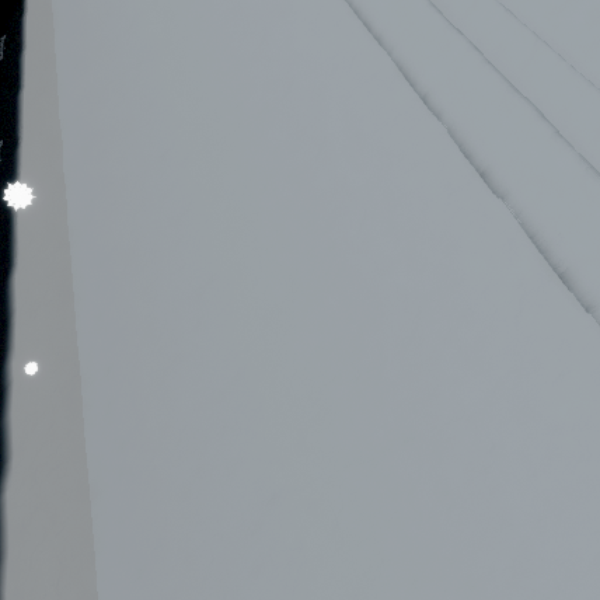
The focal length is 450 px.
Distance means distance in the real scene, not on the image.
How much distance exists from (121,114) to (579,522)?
3978 millimetres

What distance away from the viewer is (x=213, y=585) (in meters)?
1.85

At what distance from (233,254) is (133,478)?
132 cm

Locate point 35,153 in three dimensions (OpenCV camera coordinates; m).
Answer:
(-2.93, -1.60, 5.04)

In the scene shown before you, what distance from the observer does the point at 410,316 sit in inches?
80.5

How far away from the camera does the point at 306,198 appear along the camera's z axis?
2.58 meters

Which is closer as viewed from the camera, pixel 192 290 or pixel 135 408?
pixel 135 408

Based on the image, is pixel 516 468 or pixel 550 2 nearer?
pixel 516 468

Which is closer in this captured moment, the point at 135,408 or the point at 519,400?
the point at 519,400

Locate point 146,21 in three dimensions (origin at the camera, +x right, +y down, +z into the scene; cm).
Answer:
(-138, -249, 419)

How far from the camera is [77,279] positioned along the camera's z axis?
307 centimetres

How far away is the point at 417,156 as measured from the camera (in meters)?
2.41

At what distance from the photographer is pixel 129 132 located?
3562mm

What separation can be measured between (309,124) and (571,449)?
2.23 meters

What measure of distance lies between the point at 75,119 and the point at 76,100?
0.25m

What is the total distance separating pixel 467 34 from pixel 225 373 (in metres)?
2.54

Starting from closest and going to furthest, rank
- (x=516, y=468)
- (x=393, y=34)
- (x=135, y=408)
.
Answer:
(x=516, y=468) < (x=135, y=408) < (x=393, y=34)

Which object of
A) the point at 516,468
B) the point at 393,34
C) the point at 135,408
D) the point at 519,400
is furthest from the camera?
the point at 393,34

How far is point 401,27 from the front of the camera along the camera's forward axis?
2820mm

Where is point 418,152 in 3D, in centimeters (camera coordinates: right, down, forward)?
(62, -77, 242)

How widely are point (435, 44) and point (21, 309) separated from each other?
3.83 metres

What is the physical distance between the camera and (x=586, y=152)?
2273 mm

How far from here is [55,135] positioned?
503 cm
